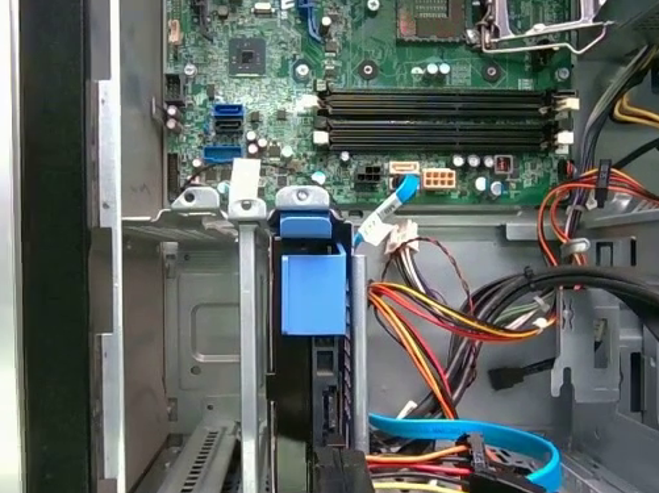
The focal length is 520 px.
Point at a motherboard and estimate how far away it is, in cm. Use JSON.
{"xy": [330, 65], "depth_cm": 30.9}
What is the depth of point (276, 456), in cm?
17.3
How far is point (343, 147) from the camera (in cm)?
30.3
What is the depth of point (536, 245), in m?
0.326
